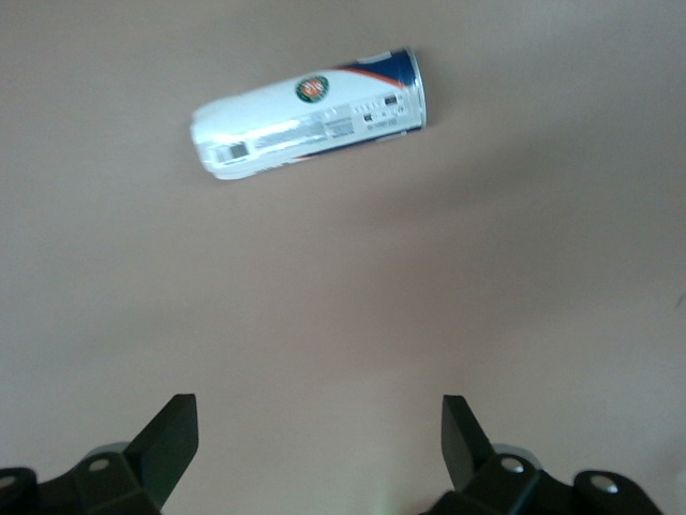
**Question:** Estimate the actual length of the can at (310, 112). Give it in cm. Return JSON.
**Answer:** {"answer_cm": 20.9}

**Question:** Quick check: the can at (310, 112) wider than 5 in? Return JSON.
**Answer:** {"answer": false}

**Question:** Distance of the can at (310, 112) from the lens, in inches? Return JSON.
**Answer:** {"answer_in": 14.1}

